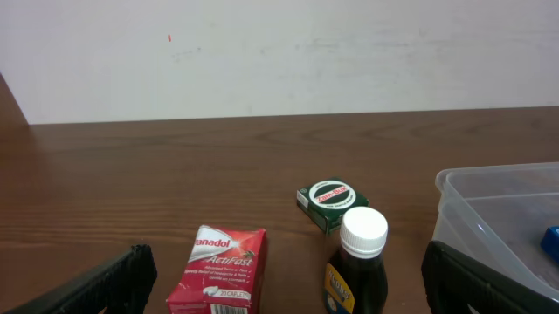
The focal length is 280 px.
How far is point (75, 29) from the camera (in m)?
0.554
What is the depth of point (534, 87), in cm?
58.0
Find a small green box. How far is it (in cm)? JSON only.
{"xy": [330, 203], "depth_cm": 33.4}
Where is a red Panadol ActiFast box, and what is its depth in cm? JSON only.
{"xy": [222, 270], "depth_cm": 24.5}
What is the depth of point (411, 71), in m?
0.571
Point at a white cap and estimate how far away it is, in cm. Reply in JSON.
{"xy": [363, 230], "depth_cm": 18.1}
